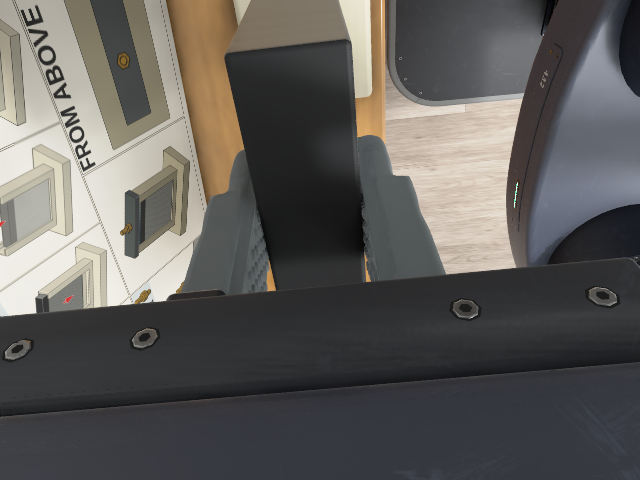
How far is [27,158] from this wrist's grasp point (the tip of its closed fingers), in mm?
293

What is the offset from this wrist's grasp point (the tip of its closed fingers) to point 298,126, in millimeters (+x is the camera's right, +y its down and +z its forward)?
(-2, -2, -52)

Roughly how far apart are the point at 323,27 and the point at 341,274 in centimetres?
6.7

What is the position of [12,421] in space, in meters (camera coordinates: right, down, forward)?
(-0.042, 0.025, 0.064)

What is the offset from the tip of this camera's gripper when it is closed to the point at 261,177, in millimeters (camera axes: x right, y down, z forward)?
(-12, 9, -44)

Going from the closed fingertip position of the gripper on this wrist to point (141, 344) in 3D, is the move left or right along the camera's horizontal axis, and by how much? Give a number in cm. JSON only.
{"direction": "left", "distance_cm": 2.5}

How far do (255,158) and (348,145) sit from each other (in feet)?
0.076

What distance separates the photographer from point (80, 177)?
1.310 ft

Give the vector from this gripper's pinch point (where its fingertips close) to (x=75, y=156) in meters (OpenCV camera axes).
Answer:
(-0.202, -0.045, 0.227)

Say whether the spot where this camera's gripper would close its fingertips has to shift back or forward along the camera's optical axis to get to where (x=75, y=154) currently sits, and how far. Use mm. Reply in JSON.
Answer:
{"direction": "forward", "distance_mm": 226}

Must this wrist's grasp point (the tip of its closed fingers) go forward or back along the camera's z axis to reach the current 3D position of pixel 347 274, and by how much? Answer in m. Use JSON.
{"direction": "back", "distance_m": 0.023}

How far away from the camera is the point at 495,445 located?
0.053 meters

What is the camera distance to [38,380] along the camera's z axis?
6.9cm

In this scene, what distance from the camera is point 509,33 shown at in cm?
102.6

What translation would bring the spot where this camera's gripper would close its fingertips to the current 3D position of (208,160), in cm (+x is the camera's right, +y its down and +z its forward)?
(-12.6, -6.7, 37.5)

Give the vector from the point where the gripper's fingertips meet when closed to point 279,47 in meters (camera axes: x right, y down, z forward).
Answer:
(-0.006, -0.016, -0.062)

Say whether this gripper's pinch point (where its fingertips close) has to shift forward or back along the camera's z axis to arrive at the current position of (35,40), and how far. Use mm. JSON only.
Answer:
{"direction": "forward", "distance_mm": 170}

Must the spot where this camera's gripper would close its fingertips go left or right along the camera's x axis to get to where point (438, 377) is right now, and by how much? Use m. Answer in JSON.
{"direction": "right", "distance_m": 0.019}

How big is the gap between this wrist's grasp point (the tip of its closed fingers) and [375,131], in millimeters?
376
